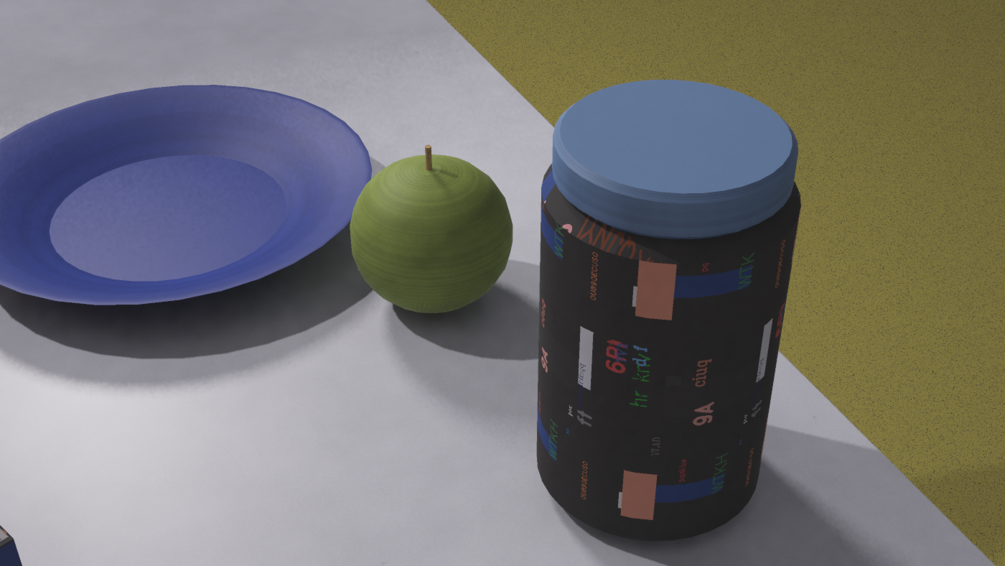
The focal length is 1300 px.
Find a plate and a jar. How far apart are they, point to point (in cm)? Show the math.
Plate: pixel (172, 193), depth ≈ 60.3 cm
Jar: pixel (662, 304), depth ≈ 36.8 cm
Gap across the image ≈ 20.4 cm
Depth gap = 60.3 - 36.8 = 23.5 cm
Total distance = sqrt(gap across the image^2 + depth gap^2) = sqrt(20.4^2 + 23.5^2) = 31.1 cm
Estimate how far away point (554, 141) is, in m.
0.379
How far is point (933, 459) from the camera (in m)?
1.501
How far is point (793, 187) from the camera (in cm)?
38.9
